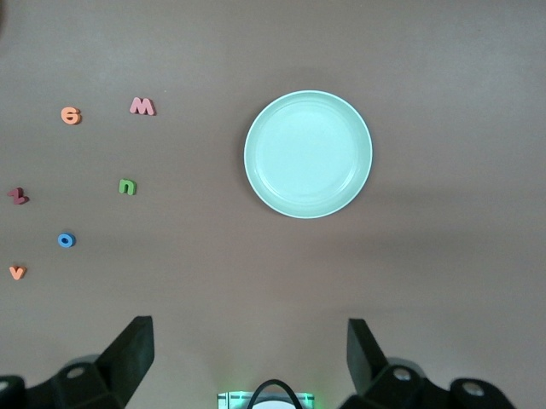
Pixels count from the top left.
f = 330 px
**Question:** Is the pale mint-green round plate's width bigger than 20in?
**Answer:** No.

**Question:** Estimate depth: the pale mint-green round plate.
**Answer:** 20.7in.

